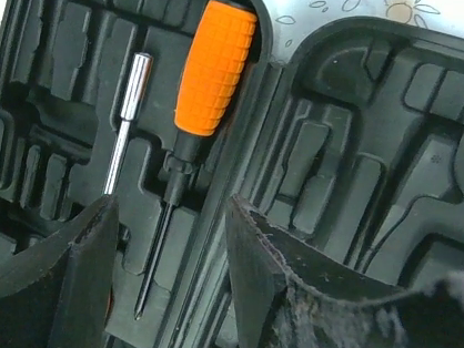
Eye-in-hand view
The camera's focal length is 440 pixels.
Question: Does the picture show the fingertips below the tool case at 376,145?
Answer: Yes.

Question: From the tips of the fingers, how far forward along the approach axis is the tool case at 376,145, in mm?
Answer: Roughly 48 millimetres.

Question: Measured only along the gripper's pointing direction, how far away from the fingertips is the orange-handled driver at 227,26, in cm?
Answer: Roughly 8.4 centimetres.

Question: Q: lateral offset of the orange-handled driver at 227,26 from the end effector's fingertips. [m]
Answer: 0.024 metres to the right.

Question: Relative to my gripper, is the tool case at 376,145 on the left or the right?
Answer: Right.

